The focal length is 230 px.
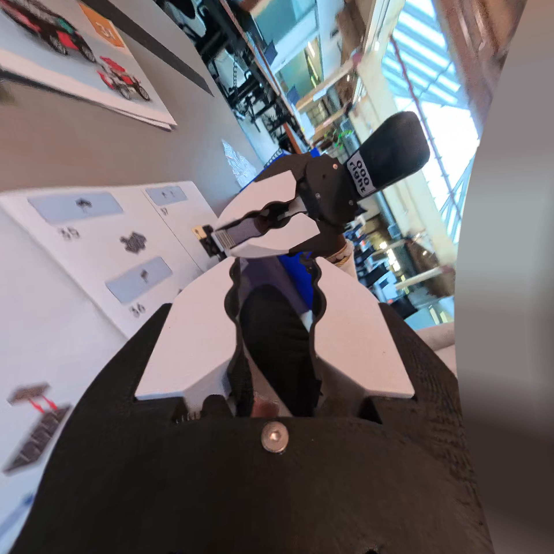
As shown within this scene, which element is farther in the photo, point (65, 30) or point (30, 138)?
point (65, 30)

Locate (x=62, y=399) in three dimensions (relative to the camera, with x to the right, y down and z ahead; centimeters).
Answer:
(-9.7, 5.5, 10.5)

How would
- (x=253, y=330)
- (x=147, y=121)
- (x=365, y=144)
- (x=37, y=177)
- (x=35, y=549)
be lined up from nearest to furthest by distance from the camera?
(x=35, y=549), (x=37, y=177), (x=365, y=144), (x=253, y=330), (x=147, y=121)

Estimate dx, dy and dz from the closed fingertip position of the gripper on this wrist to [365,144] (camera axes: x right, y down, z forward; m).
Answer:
(0.078, -0.106, 0.059)

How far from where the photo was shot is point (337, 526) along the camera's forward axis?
0.126ft

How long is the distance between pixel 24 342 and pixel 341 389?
134mm

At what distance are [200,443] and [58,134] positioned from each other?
0.728ft

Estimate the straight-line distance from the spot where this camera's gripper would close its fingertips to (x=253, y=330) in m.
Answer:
0.117

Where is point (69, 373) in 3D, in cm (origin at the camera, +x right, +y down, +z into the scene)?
(-9.9, 4.6, 11.1)

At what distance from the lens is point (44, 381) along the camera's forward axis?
0.102m

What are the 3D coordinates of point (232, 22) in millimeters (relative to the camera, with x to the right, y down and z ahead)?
(-388, -2197, 2010)

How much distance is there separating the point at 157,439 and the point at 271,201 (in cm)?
19.1

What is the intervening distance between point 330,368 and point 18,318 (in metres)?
0.136

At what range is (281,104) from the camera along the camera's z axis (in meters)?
3.888

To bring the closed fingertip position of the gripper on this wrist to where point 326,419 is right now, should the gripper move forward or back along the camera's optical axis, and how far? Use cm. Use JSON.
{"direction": "back", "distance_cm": 9.1}

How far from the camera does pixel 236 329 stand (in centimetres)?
8.0

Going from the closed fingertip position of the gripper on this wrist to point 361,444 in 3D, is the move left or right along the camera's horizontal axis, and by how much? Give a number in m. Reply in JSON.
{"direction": "right", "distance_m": 0.018}

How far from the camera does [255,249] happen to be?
0.201m

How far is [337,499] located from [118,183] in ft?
0.763

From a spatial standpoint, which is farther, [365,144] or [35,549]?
[365,144]

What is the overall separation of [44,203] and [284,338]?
235 millimetres

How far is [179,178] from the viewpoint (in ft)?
0.882

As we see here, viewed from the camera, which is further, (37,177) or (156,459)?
(37,177)

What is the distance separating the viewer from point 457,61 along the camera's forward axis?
10.091ft

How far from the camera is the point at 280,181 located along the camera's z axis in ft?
0.706

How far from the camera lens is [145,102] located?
0.896ft

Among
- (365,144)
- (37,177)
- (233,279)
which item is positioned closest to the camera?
(233,279)
